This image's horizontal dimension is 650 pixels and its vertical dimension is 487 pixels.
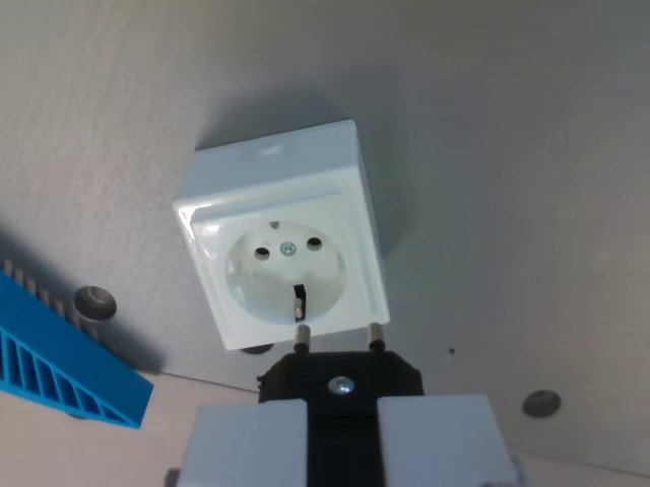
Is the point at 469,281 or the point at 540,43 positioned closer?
the point at 540,43

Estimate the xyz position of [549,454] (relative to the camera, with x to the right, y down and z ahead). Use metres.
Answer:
(0.111, 0.101, 0.312)

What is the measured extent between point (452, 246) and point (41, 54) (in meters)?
0.169

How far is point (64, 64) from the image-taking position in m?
0.218

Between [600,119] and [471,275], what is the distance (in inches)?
3.06

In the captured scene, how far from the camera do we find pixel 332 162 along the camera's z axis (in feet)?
0.637

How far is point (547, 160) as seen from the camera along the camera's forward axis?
0.234 m

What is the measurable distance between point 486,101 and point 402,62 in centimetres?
3.4

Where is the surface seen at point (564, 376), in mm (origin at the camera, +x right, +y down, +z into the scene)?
(109, 57, 287)

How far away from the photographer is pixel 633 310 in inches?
10.59

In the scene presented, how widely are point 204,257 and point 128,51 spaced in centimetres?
7.9

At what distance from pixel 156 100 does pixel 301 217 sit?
76 mm

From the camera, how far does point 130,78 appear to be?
22.0 centimetres

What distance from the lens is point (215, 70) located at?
8.57 inches

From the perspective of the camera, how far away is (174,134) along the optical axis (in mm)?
229

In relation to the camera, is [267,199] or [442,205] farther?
[442,205]

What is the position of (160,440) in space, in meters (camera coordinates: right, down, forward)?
(-0.084, 0.094, 0.310)

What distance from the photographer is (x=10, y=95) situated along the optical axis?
0.224 meters

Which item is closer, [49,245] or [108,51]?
[108,51]

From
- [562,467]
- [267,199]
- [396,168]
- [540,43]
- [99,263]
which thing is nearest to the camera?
[267,199]

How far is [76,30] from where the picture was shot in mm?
212

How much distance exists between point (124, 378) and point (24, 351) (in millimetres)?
43

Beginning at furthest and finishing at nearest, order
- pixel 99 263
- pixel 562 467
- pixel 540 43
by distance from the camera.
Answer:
1. pixel 562 467
2. pixel 99 263
3. pixel 540 43
